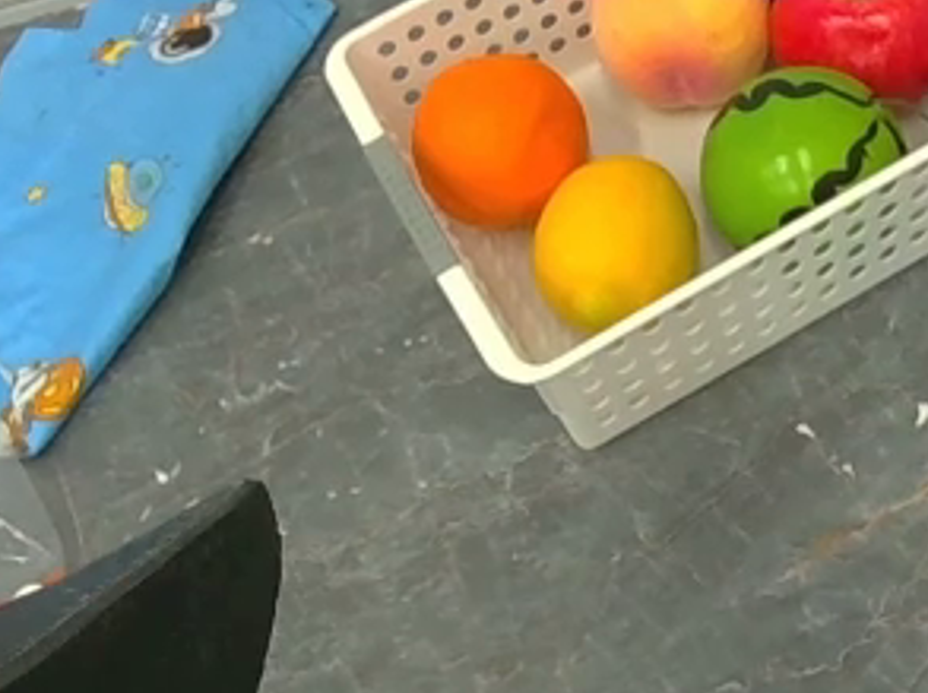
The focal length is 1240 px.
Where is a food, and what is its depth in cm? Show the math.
Pixel: (498, 128)
Edges: (413, 140), (587, 140)
Size in the image = 587 − 413 = 174 px
Physical size ≈ 7.4 cm
Distance = focal length × physical size / size in the image = 1240 × 7.4 / 174 = 52.7 cm
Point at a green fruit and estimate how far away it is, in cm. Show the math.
Pixel: (802, 134)
Edges: (702, 189), (870, 94)
Size in the image = √((870 − 702)² + (189 − 94)²) = 193 px
Physical size ≈ 7.5 cm
Distance = focal length × physical size / size in the image = 1240 × 7.5 / 193 = 48.2 cm
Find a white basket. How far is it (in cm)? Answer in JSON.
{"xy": [521, 1], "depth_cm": 56.7}
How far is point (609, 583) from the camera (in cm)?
48.5
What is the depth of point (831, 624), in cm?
45.9
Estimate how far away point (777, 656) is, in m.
0.46
